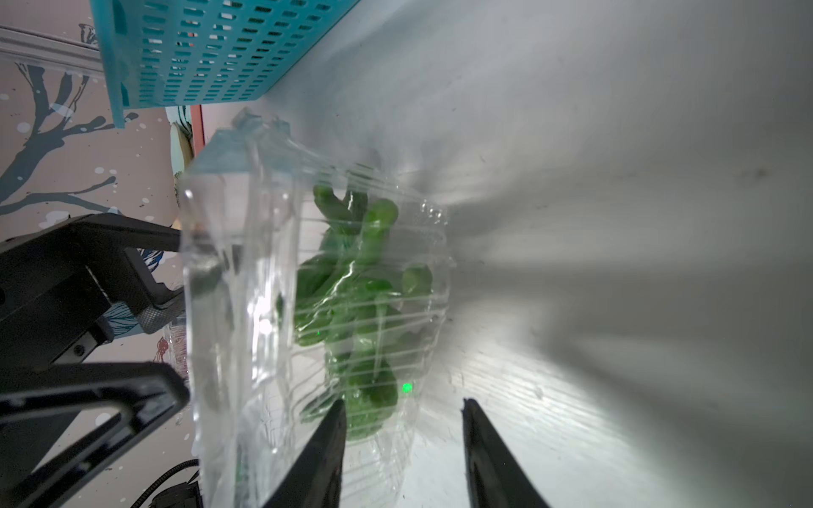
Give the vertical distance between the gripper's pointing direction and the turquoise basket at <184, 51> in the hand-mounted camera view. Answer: Up: 0.110 m.
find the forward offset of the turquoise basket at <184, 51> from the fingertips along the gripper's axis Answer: 0.128 m.
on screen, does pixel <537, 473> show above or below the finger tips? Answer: Below.
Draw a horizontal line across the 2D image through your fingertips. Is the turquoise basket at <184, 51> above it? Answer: Yes.
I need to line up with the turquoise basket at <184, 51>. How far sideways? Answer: Left: 0.126 m.
